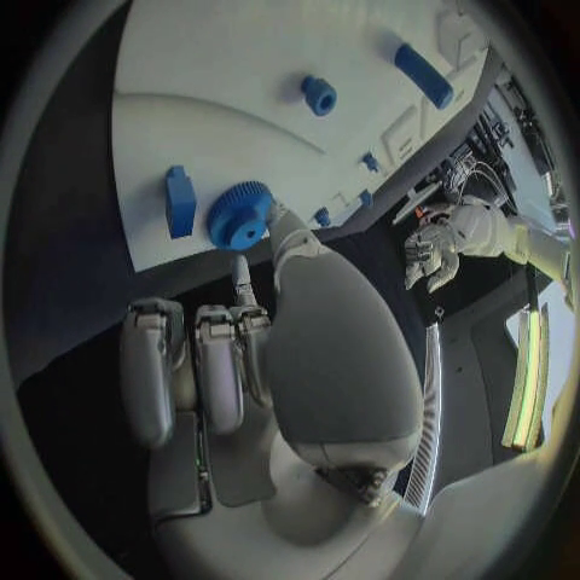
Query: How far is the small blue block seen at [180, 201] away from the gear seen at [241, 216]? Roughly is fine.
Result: 55 mm
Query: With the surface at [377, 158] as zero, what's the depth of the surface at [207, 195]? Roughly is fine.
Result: -79 mm
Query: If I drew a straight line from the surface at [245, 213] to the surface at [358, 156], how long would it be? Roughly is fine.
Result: 146 mm
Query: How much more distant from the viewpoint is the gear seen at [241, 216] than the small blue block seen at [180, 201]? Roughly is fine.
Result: 52 mm
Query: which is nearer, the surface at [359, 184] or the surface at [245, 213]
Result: The surface at [245, 213]
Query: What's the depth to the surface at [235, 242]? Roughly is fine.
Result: 126 mm
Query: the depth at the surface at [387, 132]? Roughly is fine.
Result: 132 mm
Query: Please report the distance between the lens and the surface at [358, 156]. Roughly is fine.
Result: 156 mm
